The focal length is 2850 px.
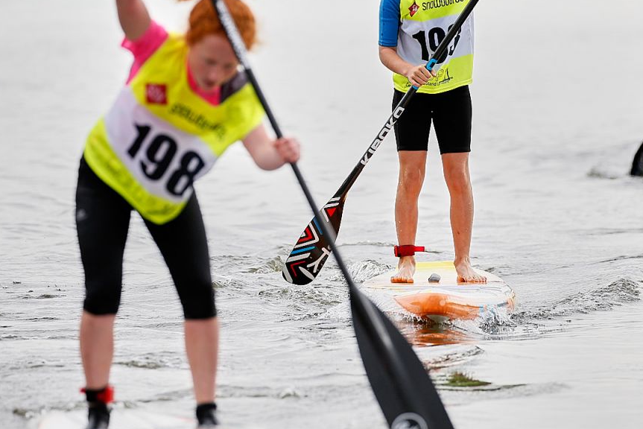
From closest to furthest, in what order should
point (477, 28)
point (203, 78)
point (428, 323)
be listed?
point (203, 78)
point (428, 323)
point (477, 28)

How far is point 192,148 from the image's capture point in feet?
28.8

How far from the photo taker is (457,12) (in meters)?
13.8

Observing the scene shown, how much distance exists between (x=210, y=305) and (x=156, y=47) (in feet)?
2.74

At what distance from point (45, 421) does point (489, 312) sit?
4.30 metres

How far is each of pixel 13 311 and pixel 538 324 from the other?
2.60m

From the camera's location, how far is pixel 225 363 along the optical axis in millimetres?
11975

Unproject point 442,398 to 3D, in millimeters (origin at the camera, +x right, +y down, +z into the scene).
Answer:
(458, 692, 10757)

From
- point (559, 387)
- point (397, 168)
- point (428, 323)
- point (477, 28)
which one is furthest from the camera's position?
point (477, 28)

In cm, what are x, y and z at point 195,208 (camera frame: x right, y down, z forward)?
(-40, -2, 913)

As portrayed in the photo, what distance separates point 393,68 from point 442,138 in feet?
1.57

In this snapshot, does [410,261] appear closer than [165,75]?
No

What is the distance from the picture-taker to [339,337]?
508 inches

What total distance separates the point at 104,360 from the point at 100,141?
0.70 metres

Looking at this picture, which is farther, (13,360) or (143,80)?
(13,360)

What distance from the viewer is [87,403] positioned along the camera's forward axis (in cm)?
960

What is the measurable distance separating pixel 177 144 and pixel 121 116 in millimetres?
205

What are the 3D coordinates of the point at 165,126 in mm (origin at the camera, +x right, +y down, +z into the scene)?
(-480, -271, 8766)

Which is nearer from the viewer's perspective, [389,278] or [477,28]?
[389,278]

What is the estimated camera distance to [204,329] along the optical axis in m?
9.03

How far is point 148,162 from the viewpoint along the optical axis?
28.8ft

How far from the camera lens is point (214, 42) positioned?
8.68 meters

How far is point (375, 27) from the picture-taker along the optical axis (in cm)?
6490
